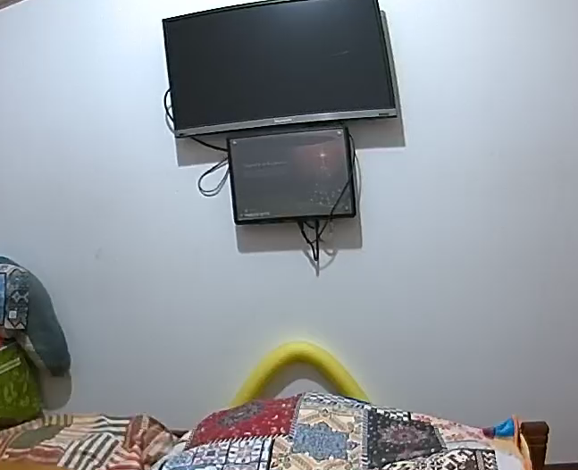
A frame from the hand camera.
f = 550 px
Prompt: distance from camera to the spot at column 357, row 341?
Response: roughly 183.2 cm

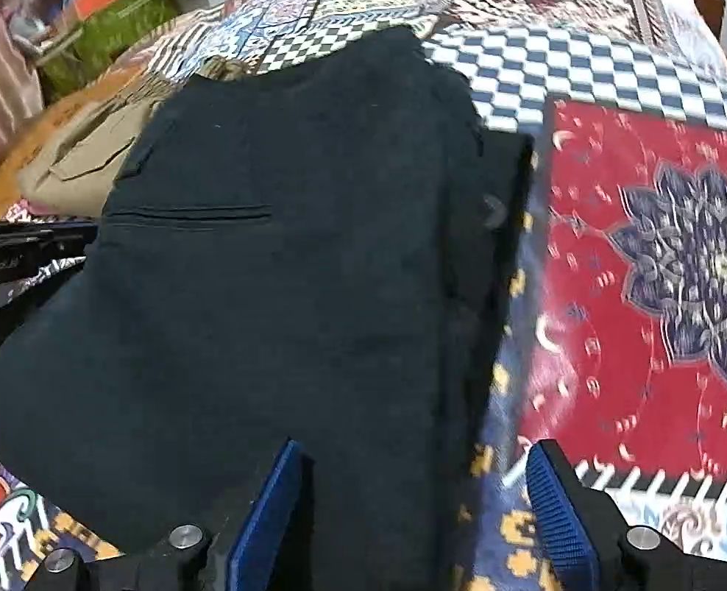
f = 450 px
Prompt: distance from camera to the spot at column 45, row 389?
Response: roughly 14.8 cm

